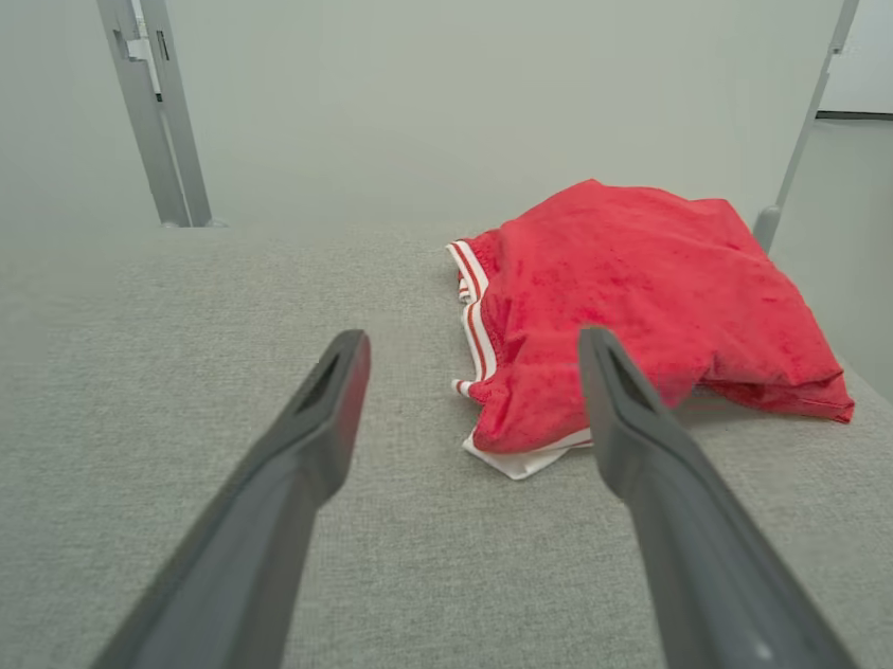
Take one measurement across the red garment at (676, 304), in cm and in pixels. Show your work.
True size ≈ 19.8 cm
Endpoints: (464, 325), (798, 293)
Size in pixels = √((798 - 464)² + (325 - 293)²) = 336 px
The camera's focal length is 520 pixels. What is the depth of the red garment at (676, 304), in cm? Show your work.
Distance = focal length · true size / size in pixels = 520 · 19.8 / 336 = 30.6 cm
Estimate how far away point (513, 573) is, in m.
0.206
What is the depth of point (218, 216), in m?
0.810
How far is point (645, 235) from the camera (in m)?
0.297
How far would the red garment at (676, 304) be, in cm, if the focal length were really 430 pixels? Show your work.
Distance = focal length · true size / size in pixels = 430 · 19.8 / 336 = 25.3 cm
